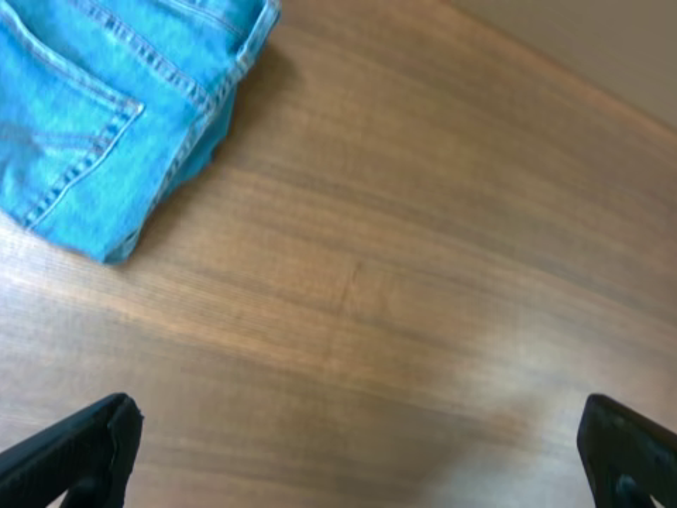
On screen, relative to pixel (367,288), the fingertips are lower.
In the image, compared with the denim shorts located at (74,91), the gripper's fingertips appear lower.
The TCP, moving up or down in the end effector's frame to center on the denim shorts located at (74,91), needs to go 38 mm up.
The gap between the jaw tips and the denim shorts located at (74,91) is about 308 mm.
